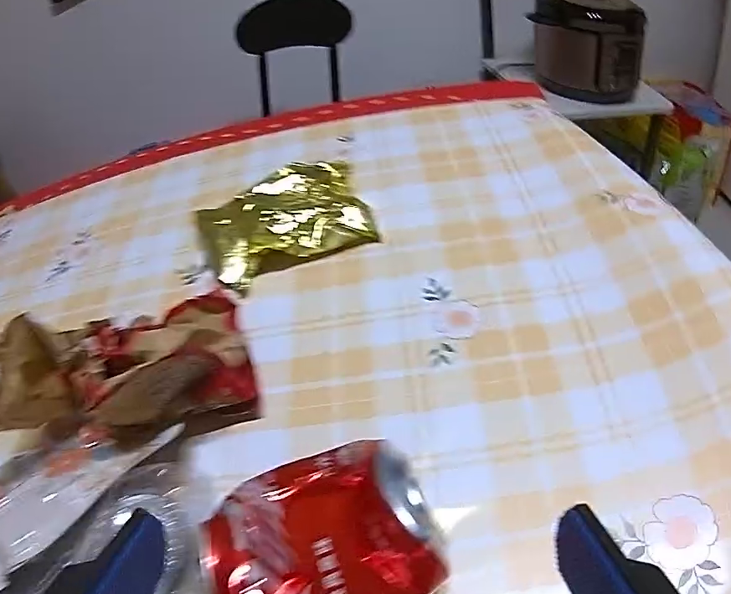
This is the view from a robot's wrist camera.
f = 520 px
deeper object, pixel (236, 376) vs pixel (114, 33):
pixel (114, 33)
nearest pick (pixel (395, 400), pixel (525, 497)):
pixel (525, 497)
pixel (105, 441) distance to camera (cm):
26.2
